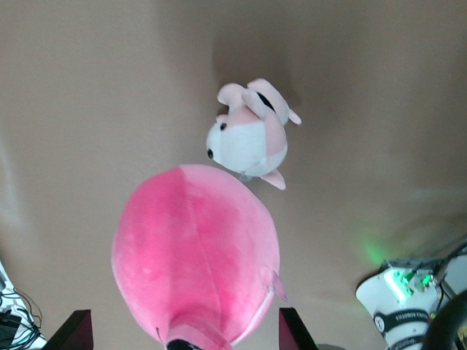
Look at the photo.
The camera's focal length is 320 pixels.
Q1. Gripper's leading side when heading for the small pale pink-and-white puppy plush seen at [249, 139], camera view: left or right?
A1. Right.

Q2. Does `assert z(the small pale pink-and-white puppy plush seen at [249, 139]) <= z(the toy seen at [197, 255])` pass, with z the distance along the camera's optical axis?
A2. No.

